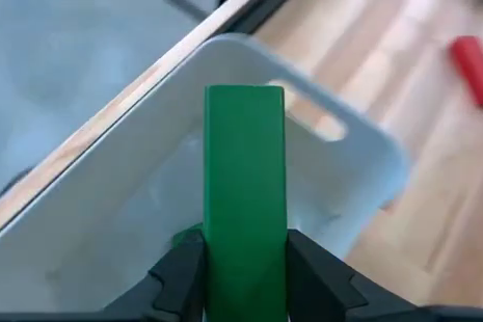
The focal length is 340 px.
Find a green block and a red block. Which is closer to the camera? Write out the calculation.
Green block: pixel (244, 109), depth ≈ 9.4 cm
Red block: pixel (471, 57), depth ≈ 32.5 cm
Compare the depths: 9.4 < 32.5
Answer: green block
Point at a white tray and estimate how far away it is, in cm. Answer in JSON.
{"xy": [73, 252], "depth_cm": 20.9}
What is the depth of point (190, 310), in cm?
6.8
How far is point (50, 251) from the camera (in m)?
0.187
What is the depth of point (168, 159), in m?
0.246
